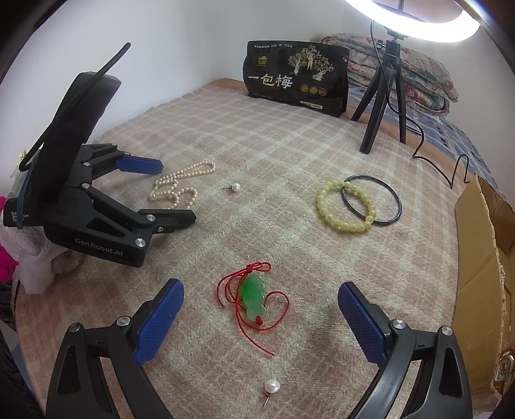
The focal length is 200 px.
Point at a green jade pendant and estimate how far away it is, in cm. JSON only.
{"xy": [253, 298], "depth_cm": 12.0}
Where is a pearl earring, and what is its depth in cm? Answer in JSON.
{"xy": [271, 387], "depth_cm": 8.4}
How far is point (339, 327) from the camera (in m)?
0.108
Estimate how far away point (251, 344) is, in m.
0.105
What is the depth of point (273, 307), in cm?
12.0
